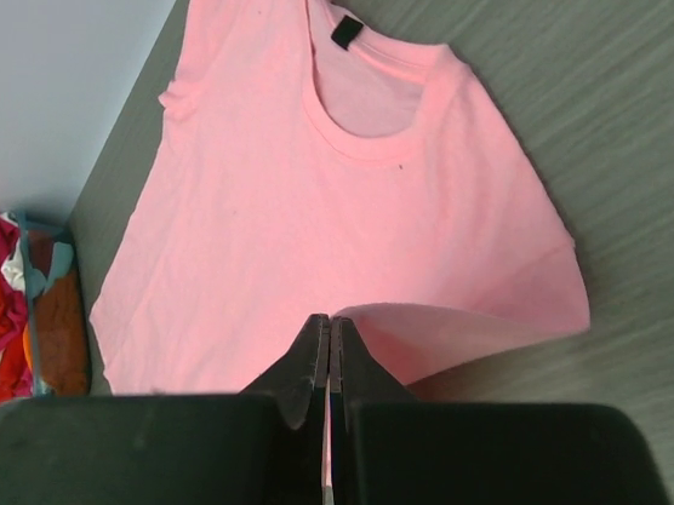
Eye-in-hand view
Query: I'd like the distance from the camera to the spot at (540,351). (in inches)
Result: That's 9.4 inches.
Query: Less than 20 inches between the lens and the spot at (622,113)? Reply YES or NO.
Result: YES
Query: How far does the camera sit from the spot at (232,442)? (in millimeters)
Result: The spot at (232,442) sits about 33 millimeters away.
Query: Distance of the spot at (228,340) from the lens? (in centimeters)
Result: 44.9 centimeters or so.
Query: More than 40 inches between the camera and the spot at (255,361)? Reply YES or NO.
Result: NO
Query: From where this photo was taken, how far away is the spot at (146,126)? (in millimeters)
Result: Depth: 605 millimeters.
